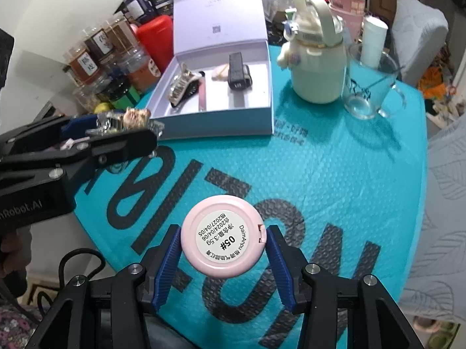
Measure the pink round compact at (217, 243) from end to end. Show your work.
True size ≈ 4.7 cm
Edge pixels: (197, 270), (248, 203)
Size in the image = sqrt((248 - 197)^2 + (270 - 203)^2) = 84 px
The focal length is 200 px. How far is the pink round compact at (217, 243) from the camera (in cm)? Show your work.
Distance = focal length * true size / size in the image = 200 * 4.7 / 84 = 11.2 cm
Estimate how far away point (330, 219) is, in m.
0.23
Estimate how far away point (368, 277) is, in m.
0.06
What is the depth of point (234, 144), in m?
0.32
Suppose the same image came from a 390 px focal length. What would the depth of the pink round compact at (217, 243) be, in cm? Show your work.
Distance = focal length * true size / size in the image = 390 * 4.7 / 84 = 21.8 cm
